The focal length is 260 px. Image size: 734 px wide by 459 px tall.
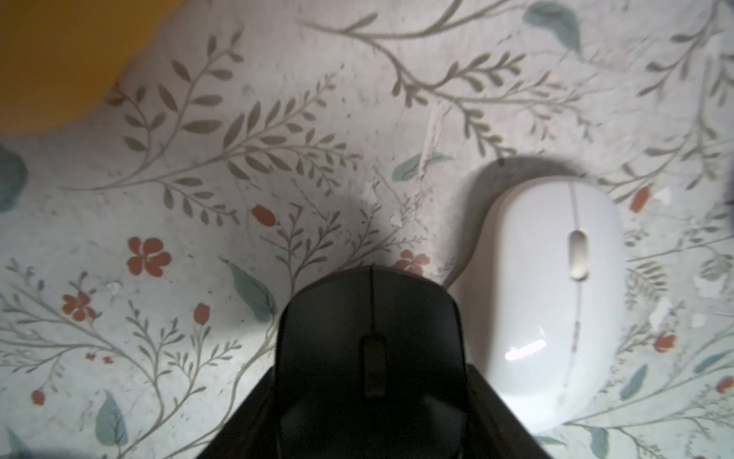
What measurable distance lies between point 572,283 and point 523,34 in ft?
0.268

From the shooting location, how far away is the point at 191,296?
0.343ft

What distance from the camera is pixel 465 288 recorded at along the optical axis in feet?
0.359

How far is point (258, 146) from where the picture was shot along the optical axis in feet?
0.300

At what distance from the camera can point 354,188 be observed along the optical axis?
9.8 cm

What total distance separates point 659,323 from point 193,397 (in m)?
0.228

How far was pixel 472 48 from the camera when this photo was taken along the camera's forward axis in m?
0.089

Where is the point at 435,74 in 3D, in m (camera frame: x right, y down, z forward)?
(0.024, -0.050, 0.090)

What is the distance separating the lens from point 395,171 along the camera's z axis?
98mm

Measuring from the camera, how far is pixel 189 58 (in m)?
0.083

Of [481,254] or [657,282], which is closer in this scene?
[481,254]

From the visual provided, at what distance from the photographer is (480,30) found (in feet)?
0.287

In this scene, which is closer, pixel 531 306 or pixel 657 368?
pixel 531 306

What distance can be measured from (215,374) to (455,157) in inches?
5.26

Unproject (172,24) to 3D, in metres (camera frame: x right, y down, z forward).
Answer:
(-0.060, -0.059, 0.080)

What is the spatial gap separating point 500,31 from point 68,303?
7.28 inches

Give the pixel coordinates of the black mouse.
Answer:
(371,320)
